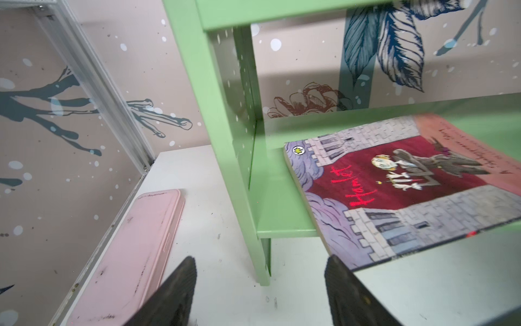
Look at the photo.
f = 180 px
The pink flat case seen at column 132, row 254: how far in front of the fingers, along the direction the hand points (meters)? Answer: approximately 0.116 meters
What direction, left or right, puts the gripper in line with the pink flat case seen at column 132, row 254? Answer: left
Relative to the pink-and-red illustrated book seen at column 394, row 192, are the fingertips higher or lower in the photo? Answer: lower
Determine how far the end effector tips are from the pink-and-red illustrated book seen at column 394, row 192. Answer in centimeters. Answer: approximately 13.9 centimeters
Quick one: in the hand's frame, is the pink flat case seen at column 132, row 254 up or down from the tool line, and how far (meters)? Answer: 0.147 meters down
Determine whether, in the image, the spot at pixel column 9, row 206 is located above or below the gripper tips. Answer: above
